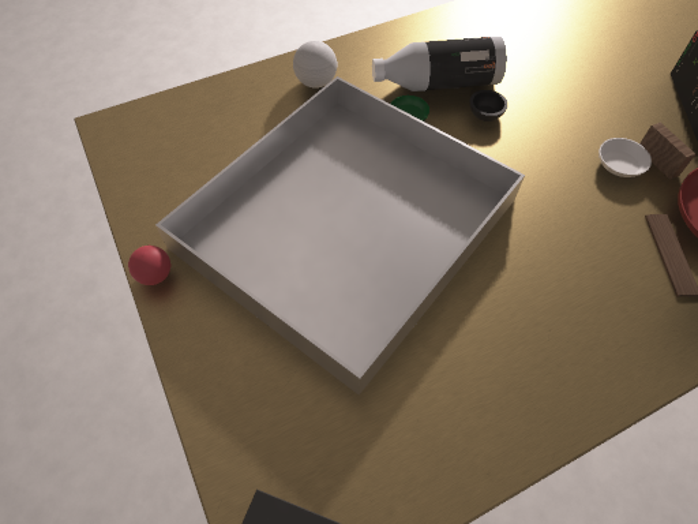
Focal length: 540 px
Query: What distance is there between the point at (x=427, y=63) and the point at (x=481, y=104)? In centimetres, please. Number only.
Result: 10
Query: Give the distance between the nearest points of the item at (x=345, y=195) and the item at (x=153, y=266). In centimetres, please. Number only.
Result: 1
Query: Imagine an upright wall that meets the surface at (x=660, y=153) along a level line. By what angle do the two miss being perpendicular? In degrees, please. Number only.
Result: 90
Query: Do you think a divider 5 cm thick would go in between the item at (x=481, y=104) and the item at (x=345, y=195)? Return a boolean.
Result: True
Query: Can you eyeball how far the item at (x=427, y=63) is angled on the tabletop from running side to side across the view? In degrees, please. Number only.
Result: 7
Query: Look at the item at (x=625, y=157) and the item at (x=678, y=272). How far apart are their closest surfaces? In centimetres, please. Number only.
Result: 5
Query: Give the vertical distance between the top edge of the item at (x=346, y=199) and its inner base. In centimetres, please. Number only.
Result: 4
